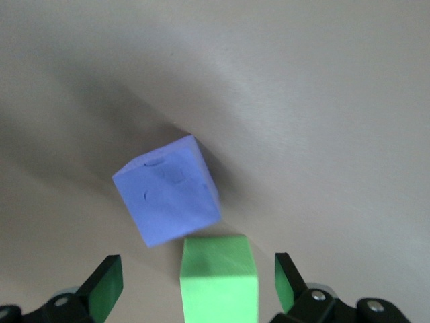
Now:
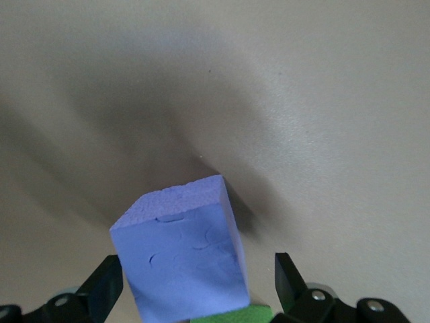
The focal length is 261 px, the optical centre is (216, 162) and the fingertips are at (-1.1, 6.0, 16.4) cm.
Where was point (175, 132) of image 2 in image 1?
[152, 106]
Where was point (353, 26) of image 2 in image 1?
[278, 6]
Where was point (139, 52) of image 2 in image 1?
[114, 45]
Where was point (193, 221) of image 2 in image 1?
[172, 162]
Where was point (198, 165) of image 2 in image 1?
[173, 131]
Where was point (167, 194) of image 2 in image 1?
[152, 153]
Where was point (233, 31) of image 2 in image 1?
[186, 20]
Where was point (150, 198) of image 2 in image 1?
[139, 158]
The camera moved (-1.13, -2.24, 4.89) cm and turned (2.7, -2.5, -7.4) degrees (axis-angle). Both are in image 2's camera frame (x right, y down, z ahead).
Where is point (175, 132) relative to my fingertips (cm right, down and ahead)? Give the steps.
In image 1: (152, 106)
Lens distortion: small
Corrected for the turn = (152, 106) rotated by (-2.7, 2.5, 7.4) degrees = (171, 112)
Shift in y = 112 - 132 = -20 px
Pixels from centre = 112 - 162 = -50 px
Depth = (focal length * move down - pixels from centre * move ahead) / shift = (261 * (-2.24) - (-50) * 4.89) / (-20) = (-584.64 - (-244.5)) / (-20) = -340.14 / (-20) = 17.0 cm
Right of the camera = (x - centre x) * depth / focal length = (175 - 216) * 17.0 / 261 = -2.7 cm
Down from the camera = (y - centre y) * depth / focal length = (132 - 162) * 17.0 / 261 = -2.0 cm
From the fingertips = (right, down, depth) - fingertips = (-2.7, -2.0, 17.0) - (-1.1, 6.0, 16.4) = (-1.6, -8.0, 0.6) cm
Between the fingers? no
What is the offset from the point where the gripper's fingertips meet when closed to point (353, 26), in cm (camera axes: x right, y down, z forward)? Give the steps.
In image 1: (278, 6)
Lens distortion: small
Corrected for the turn = (278, 6) rotated by (-2.7, 2.5, 7.4) degrees = (307, 30)
Shift in x = 307 - 353 = -46 px
Pixels from centre = 307 - 216 = 91 px
Depth = (focal length * move right - pixels from centre * move ahead) / shift = (261 * (-1.13) - 91 * 4.89) / (-46) = (-294.93 - 444.99) / (-46) = -739.92 / (-46) = 16.1 cm
Right of the camera ~ 8.6 cm
Down from the camera ~ -8.5 cm
From the fingertips = (right, down, depth) - fingertips = (8.6, -8.5, 16.1) - (-1.1, 6.0, 16.4) = (9.7, -14.5, -0.3) cm
Between the fingers? no
